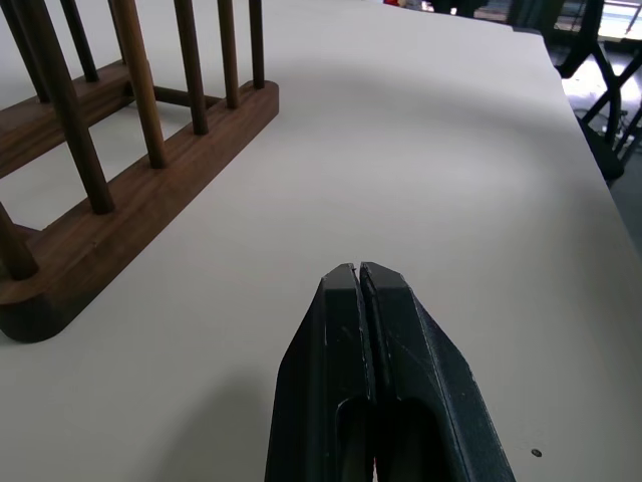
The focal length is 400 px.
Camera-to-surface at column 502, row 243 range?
I'd say 18.1 cm.
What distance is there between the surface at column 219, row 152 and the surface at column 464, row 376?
About 17.5 cm apart.
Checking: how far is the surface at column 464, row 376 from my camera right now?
Maybe 6.4 cm.
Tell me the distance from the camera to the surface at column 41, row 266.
12.9 cm from the camera.
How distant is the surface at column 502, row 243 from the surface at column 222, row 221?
About 12.8 cm, straight-line.
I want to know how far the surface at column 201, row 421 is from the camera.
Maybe 10.8 cm.
